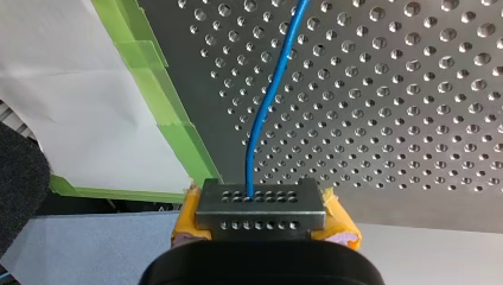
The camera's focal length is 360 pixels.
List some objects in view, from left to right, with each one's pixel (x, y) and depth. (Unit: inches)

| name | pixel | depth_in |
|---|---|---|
| dark gray fabric | [24, 169] | 19.9 |
| white paper sheet | [62, 74] | 14.5 |
| perforated metal plate | [396, 106] | 10.6 |

